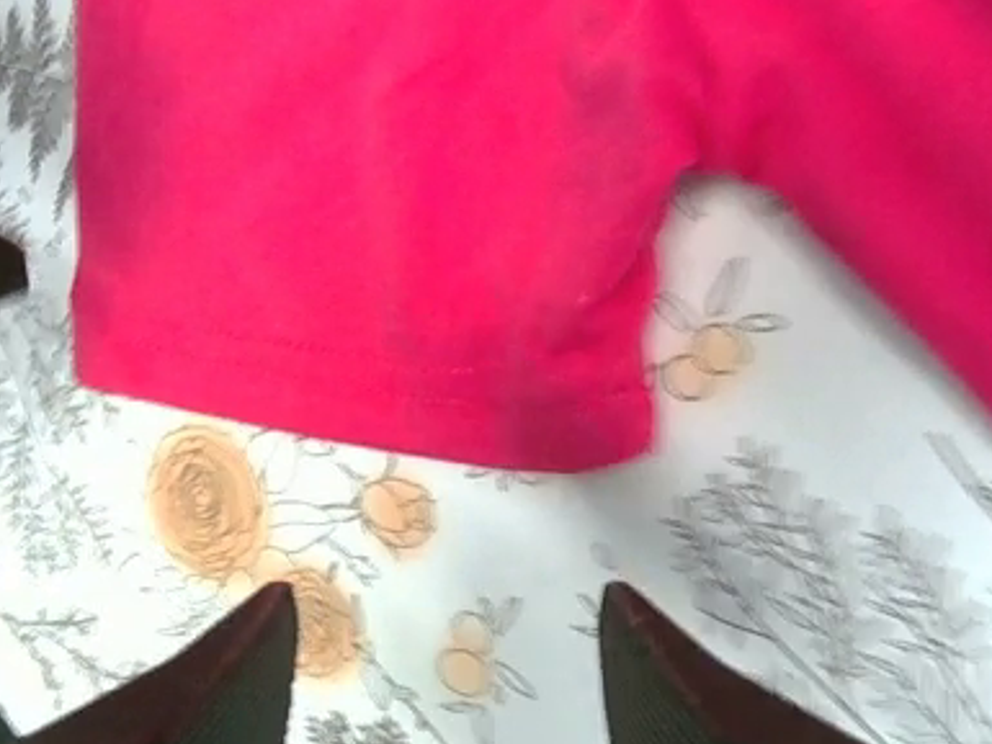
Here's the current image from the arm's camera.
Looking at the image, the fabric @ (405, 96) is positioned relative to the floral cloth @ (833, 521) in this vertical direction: up.
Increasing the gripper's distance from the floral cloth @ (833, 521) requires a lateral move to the left.
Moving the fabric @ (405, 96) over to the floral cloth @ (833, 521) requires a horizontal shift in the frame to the right.
